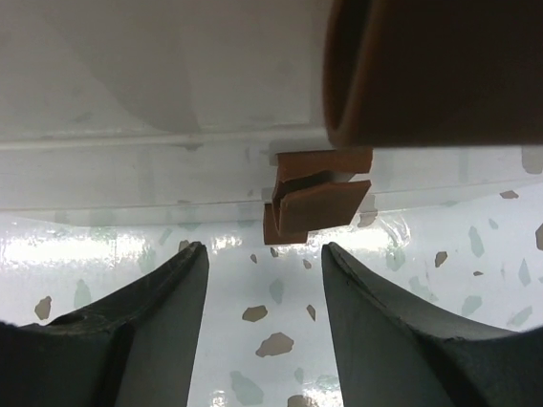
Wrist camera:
Q: Guess how far the point at (x=367, y=213) is from the lens.
A. 1032 mm B. 615 mm C. 219 mm D. 367 mm
A: C.
Q: Guess how far the point at (x=222, y=299) is from the lens.
A. 577 mm B. 346 mm C. 208 mm D. 962 mm
A: C.
Q: Guess how far the point at (x=381, y=223) is from the lens.
A. 218 mm B. 404 mm
A: A.
Q: Guess how far the point at (x=206, y=261) is from the lens.
A. 93 mm B. 153 mm C. 57 mm D. 35 mm
A: B.
Q: Guess how far the point at (x=189, y=224) is from the lens.
A. 151 mm B. 212 mm C. 299 mm D. 420 mm
A: B.
Q: Guess how far the point at (x=16, y=406) is from the lens.
A. 87 mm B. 44 mm
A: B.
Q: Less than 160 mm from the camera: is that where the point at (x=304, y=262) is?
A. No B. Yes
A: A.
Q: Not the pixel distance, the real one: how far is the point at (x=222, y=299) from the point at (x=367, y=213)?
A. 96 mm B. 156 mm
A: A.
